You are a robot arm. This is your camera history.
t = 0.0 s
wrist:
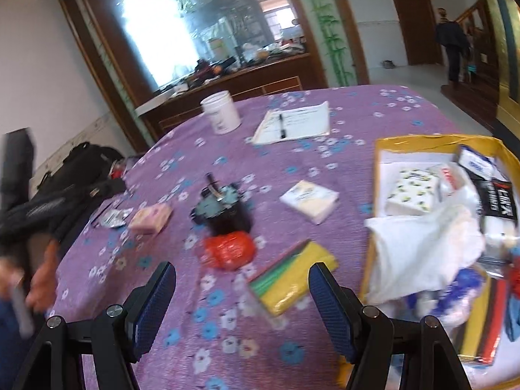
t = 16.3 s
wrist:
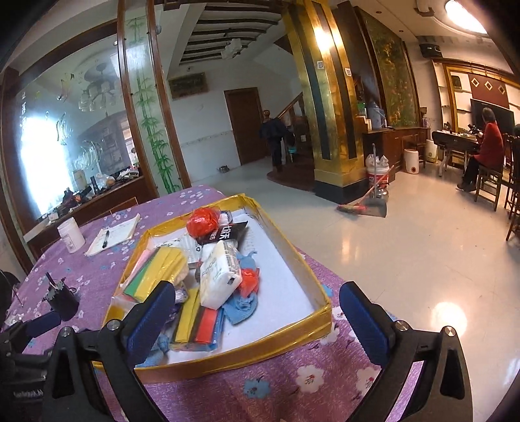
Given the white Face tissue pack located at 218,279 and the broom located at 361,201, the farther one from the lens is the broom.
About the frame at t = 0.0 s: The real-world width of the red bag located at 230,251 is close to 2.2 inches.
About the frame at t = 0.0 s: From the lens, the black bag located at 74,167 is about 46.9 inches away.
